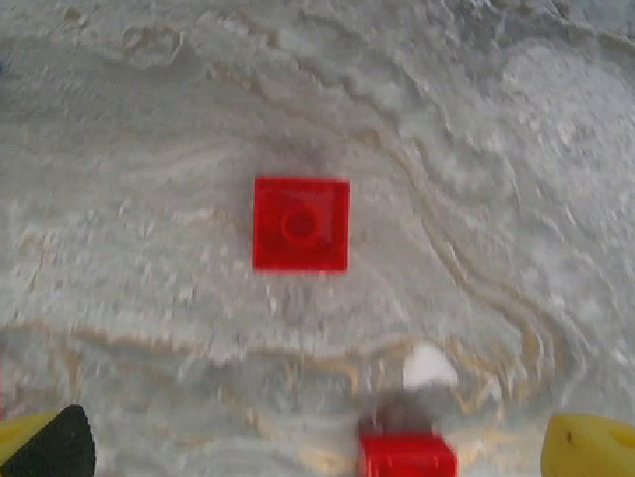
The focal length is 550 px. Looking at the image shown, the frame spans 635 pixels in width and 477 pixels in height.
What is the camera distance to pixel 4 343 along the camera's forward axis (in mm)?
198

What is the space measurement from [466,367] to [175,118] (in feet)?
0.477

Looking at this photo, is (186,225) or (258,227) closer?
(258,227)

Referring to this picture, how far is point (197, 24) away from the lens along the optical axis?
20.1 cm

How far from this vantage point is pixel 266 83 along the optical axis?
20.4 centimetres

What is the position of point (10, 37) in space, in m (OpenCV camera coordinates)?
(-0.112, -0.073, 0.195)

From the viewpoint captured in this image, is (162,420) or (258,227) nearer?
(258,227)

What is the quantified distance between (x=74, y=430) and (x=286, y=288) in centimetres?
12.3

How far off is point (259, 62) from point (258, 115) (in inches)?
0.78

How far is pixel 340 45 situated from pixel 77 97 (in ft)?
0.325

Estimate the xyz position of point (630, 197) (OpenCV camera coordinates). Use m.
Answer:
(0.123, -0.016, 0.218)

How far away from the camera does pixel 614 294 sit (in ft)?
0.715

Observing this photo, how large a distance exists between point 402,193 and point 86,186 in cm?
11.8

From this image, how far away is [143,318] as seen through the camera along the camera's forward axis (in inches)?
7.95

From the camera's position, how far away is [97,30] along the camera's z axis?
198 mm

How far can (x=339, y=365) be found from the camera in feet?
0.685

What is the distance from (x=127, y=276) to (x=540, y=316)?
0.520ft

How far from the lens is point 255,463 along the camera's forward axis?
207 mm

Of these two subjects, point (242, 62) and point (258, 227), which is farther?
point (242, 62)

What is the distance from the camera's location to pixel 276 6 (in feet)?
0.668

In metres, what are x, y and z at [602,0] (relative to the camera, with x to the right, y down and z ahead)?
(0.111, -0.093, 0.215)
